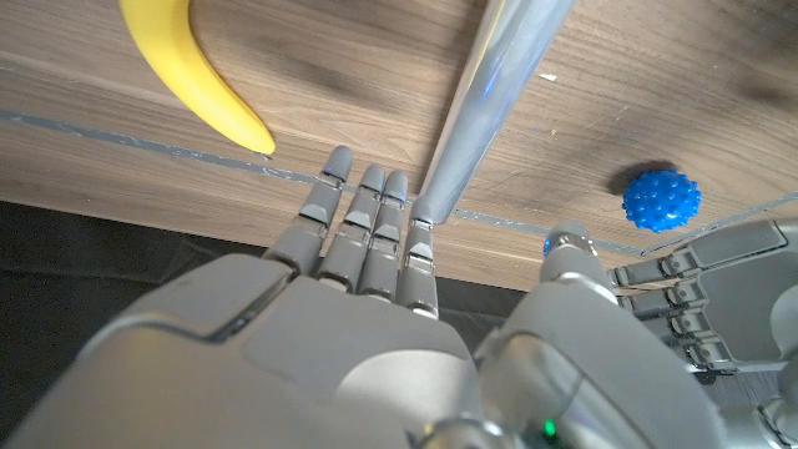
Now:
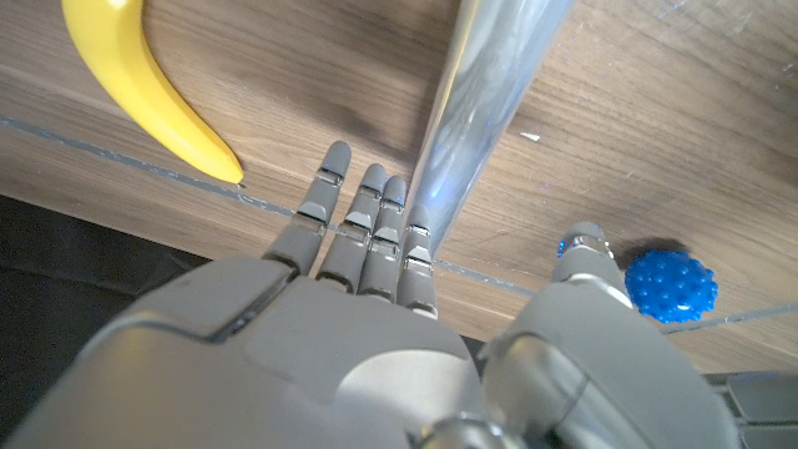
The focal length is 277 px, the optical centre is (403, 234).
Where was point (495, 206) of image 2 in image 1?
[512, 148]
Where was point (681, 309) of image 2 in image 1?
[671, 218]
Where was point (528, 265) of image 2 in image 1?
[537, 202]
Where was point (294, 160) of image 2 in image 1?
[325, 125]
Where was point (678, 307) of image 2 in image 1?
[669, 216]
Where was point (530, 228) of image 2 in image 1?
[542, 166]
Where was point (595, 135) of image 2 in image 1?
[604, 70]
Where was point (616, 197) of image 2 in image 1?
[618, 126]
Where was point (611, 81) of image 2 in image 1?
[621, 18]
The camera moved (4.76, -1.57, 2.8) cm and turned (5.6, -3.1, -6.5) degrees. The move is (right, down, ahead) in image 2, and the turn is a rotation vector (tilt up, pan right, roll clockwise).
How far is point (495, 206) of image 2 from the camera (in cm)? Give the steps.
Same point in image 1: (512, 148)
Lens distortion: small
Corrected for the turn = (512, 148) rotated by (-5.6, 3.1, 6.5) degrees = (535, 189)
Shift in x = 535 - 495 = 40 px
Pixels from centre = 535 - 403 = 132 px
Depth = (focal length * move right - pixels from centre * move ahead) / shift = (277 * 4.76 - 132 * 2.8) / 40 = (1318.52 - 369.6) / 40 = 948.92 / 40 = 23.7 cm
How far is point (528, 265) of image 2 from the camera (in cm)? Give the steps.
Same point in image 1: (537, 202)
Lens distortion: small
Corrected for the turn = (537, 202) rotated by (-5.6, 3.1, 6.5) degrees = (557, 245)
Shift in x = 557 - 528 = 29 px
Pixels from centre = 557 - 403 = 154 px
Depth = (focal length * move right - pixels from centre * move ahead) / shift = (277 * 4.76 - 154 * 2.8) / 29 = (1318.52 - 431.2) / 29 = 887.32 / 29 = 30.6 cm
